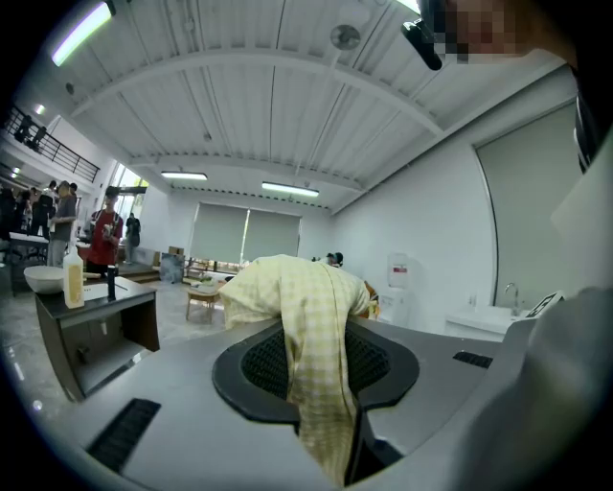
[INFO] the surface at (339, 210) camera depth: 420 cm.
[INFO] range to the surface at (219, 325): 174 cm.
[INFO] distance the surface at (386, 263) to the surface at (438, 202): 119 cm.
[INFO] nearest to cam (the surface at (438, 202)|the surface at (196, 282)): The surface at (438, 202).
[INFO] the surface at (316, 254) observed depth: 440 cm.
